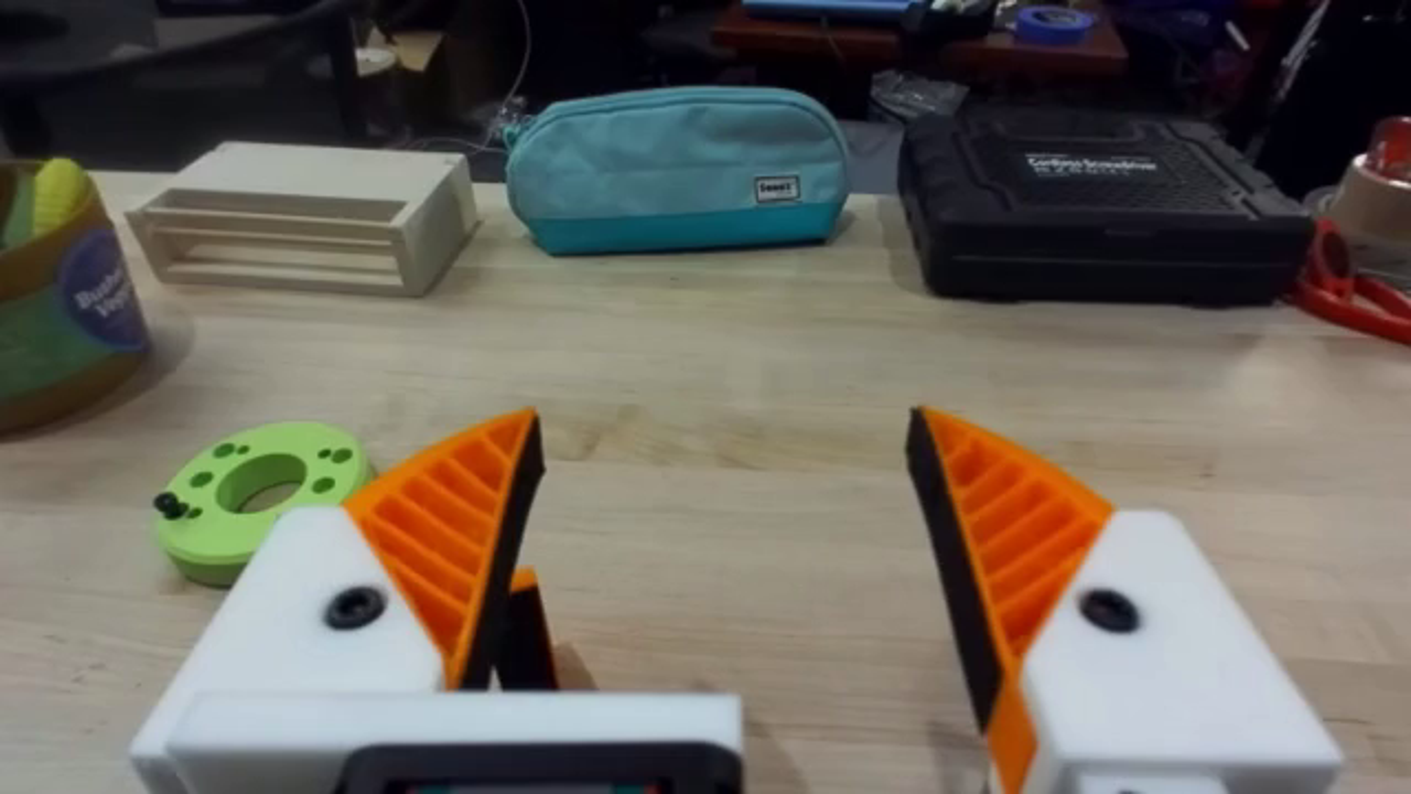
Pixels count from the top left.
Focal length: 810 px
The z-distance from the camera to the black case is 49.2 centimetres.
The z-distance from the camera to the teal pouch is 54.3 centimetres.
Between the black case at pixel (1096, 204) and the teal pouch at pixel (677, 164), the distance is 26.6 centimetres.
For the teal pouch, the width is 10.6 centimetres.
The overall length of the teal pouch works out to 23.5 centimetres.
